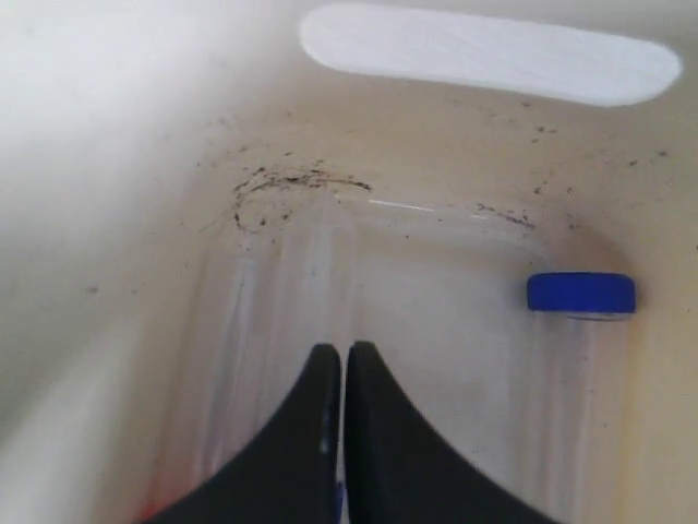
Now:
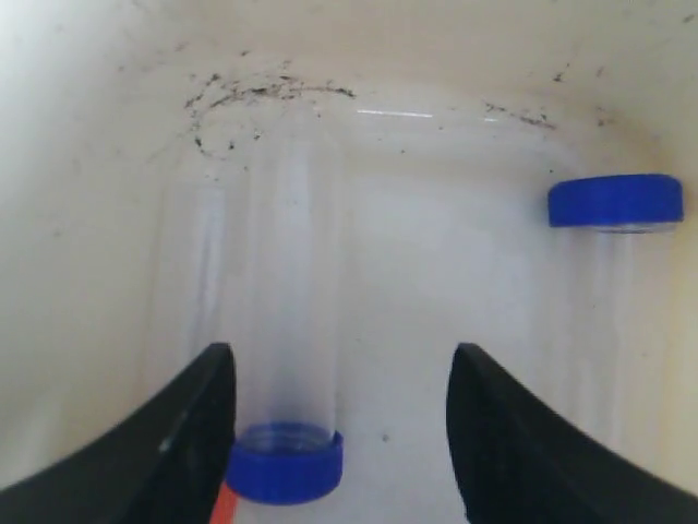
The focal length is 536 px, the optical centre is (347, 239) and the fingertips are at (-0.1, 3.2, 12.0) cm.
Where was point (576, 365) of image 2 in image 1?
[547, 430]
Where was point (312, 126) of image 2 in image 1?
[334, 211]
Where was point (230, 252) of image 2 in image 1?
[256, 314]
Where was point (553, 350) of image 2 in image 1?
[528, 416]
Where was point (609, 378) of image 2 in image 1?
[575, 444]
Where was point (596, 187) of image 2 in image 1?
[568, 280]
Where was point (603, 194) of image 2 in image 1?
[574, 286]
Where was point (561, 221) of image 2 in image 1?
[538, 305]
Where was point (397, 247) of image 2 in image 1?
[399, 317]
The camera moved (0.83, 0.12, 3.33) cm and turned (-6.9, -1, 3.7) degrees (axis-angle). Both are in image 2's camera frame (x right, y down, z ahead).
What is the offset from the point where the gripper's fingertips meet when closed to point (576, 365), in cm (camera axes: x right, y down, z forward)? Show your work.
In image 1: (547, 430)
Lens distortion: small
Without the rotation = (547, 430) rotated by (6.9, 1, -3.7) degrees = (560, 348)
Parallax in y = 348 - 365 = -17 px
Pixels from centre = 348 - 239 = 109 px
Depth = (focal length · move down - pixels from centre · move ahead) / parallax = (536 · 0.12 - 109 · 3.33) / (-17) = (64.32 - 362.97) / (-17) = -298.65 / (-17) = 17.6 cm
Right of the camera = (x - centre x) · depth / focal length = (576 - 347) · 17.6 / 536 = 7.5 cm
Down from the camera = (y - centre y) · depth / focal length = (365 - 239) · 17.6 / 536 = 4.1 cm
Offset = (right, down, depth) - fingertips = (7.5, 4.1, 17.6) - (-0.1, 3.2, 12.0) = (7.6, 0.9, 5.6) cm
Would closing now pinch that exact spot? no
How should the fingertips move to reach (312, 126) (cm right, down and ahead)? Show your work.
In image 1: (334, 211)
Lens distortion: small
Without the rotation = (334, 211) rotated by (6.9, 1, -3.7) degrees = (339, 146)
Parallax in x = 339 - 312 = 27 px
Pixels from centre = 339 - 347 = -8 px
Depth = (focal length · move right - pixels from centre · move ahead) / parallax = (536 · 0.83 - (-8) · 3.33) / 27 = (444.88 - (-26.64)) / 27 = 471.52 / 27 = 17.5 cm
Right of the camera = (x - centre x) · depth / focal length = (312 - 347) · 17.5 / 536 = -1.1 cm
Down from the camera = (y - centre y) · depth / focal length = (126 - 239) · 17.5 / 536 = -3.7 cm
Offset = (right, down, depth) - fingertips = (-1.1, -3.7, 17.5) - (-0.1, 3.2, 12.0) = (-1.0, -6.9, 5.5) cm
Would closing now pinch that exact spot? no
